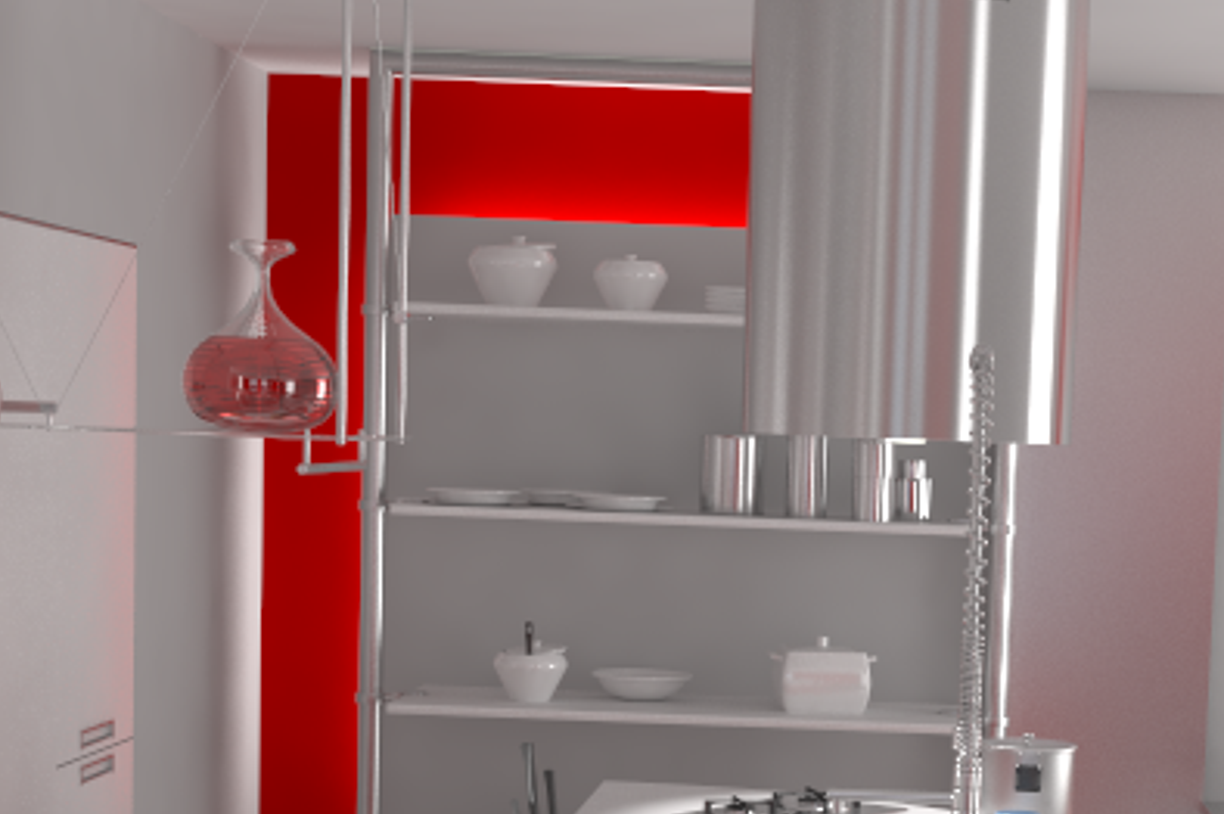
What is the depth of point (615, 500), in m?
7.12
